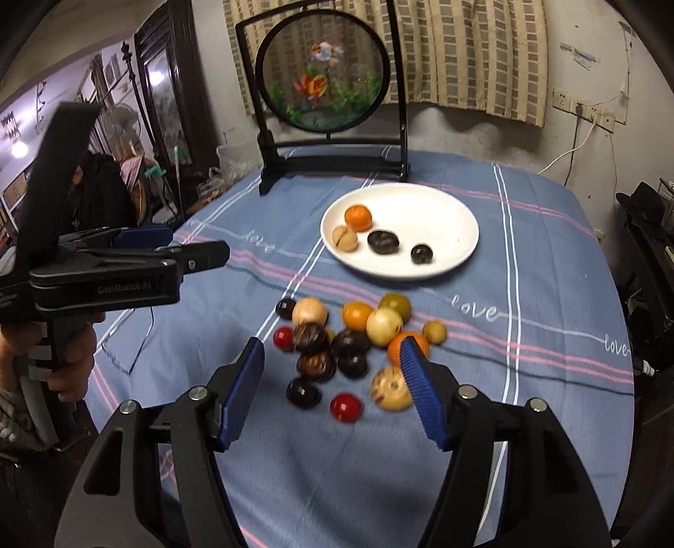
I'd like the distance from the camera to the spot at pixel (243, 475).

Roughly 191 millimetres.

Give me the direct distance from the spot at pixel (502, 132) to the spot at pixel (243, 475).

They're about 1295 millimetres apart.

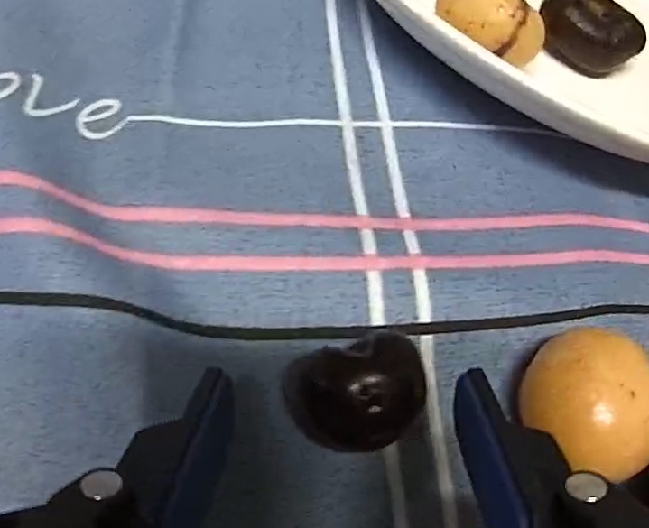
I'd like the distance from the camera to the spot at pixel (296, 409).

Roughly 139 millimetres.

Give me the direct distance from the spot at pixel (513, 201) to the spot at pixel (296, 409).

They're about 99 millimetres apart.

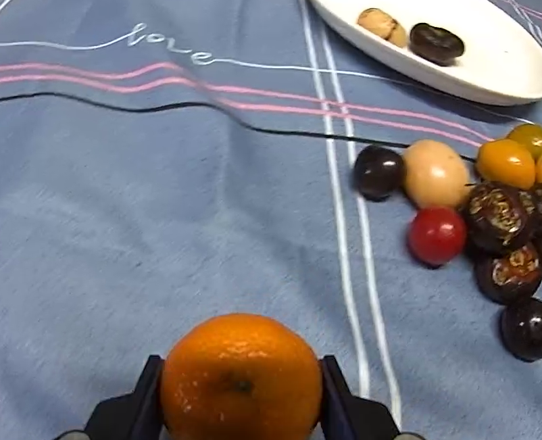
I'd like the distance from the camera to the spot at pixel (297, 38).

Roughly 312 millimetres.

Give me the direct distance from the spot at pixel (463, 150) to the spot at pixel (378, 406).

They're about 229 millimetres apart.

